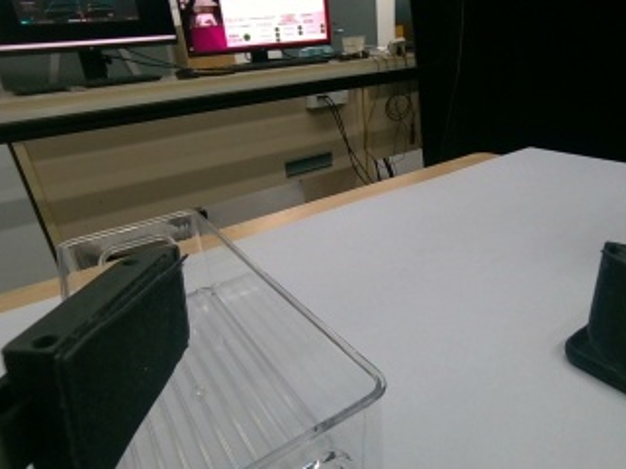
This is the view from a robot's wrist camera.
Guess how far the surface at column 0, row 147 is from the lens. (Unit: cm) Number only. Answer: 119.8
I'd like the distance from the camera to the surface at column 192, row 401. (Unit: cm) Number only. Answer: 25.5
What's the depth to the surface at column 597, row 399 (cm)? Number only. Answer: 21.8
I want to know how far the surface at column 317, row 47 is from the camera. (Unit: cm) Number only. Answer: 192.1
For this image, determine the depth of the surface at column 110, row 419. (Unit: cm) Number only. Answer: 6.8
